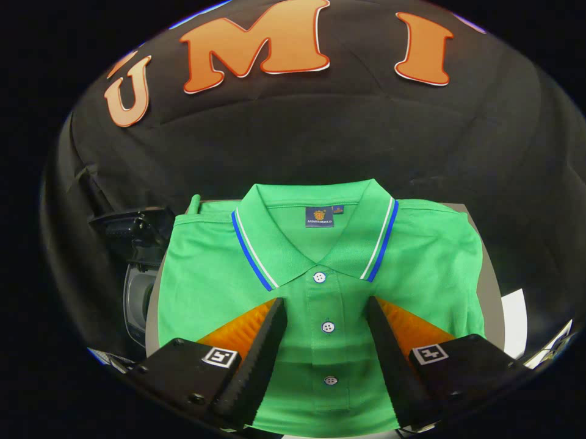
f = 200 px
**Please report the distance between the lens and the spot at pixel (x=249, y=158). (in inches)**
Looks like 24.6 in.

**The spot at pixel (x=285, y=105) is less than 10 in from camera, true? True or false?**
false

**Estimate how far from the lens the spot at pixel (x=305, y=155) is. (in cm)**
Depth: 60.6 cm.

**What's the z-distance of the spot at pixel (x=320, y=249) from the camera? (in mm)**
Approximately 173 mm.

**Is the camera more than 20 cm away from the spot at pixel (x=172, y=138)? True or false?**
true

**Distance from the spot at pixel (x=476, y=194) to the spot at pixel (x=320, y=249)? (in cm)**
approx 101.6 cm

